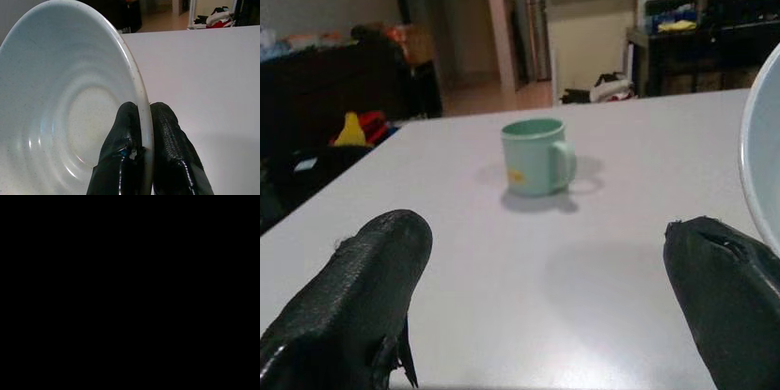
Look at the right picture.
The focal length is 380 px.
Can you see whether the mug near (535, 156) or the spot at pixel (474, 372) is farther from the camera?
the mug near (535, 156)

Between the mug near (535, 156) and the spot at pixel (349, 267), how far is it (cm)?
36.3 centimetres

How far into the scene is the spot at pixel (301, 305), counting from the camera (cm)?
6.1 centimetres

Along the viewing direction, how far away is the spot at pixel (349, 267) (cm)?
6.9 centimetres

